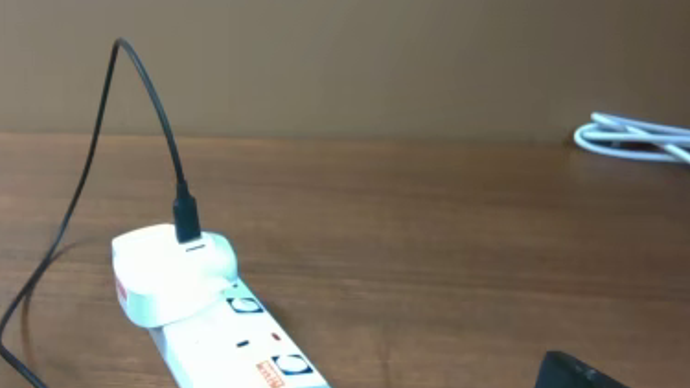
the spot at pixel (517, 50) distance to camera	62.0 centimeters
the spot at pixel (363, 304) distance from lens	40.6 centimeters
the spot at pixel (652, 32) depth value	62.4 centimeters
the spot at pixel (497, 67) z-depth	62.7 centimeters
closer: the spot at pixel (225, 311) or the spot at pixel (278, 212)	the spot at pixel (225, 311)
